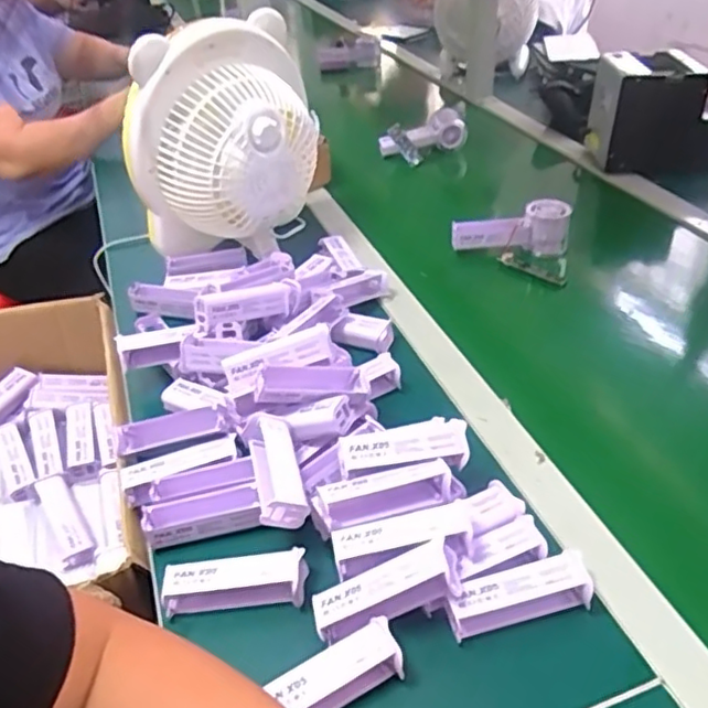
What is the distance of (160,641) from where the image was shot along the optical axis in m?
0.39

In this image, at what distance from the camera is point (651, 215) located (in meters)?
1.01

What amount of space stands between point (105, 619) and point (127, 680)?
4.0 cm

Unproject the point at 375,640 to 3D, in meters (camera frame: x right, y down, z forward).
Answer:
(0.014, 0.187, 0.451)

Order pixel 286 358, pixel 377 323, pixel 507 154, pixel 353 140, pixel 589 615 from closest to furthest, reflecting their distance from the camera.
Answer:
pixel 589 615
pixel 286 358
pixel 377 323
pixel 507 154
pixel 353 140

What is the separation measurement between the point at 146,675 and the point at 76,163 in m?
1.35

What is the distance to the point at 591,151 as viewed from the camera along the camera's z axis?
1.12m

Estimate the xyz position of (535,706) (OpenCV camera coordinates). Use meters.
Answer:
(0.114, 0.222, 0.434)

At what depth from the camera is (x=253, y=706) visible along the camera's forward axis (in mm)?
357

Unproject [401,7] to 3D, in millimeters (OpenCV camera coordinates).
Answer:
(173, -1247, 2476)

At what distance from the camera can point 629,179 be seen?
103.4cm

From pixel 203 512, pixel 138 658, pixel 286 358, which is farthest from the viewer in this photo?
pixel 286 358

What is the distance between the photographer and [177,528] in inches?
21.38

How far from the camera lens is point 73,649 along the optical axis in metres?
0.36

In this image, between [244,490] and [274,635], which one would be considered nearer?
[274,635]

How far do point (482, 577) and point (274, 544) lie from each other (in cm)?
15.6

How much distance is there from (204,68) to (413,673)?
2.171 ft

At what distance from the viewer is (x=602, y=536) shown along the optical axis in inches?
20.84

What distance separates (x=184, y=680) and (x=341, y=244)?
61.3 cm

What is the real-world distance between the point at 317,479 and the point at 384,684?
0.523ft

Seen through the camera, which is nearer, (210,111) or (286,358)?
(286,358)

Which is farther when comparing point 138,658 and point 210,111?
point 210,111

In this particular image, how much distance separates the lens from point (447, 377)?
704 mm
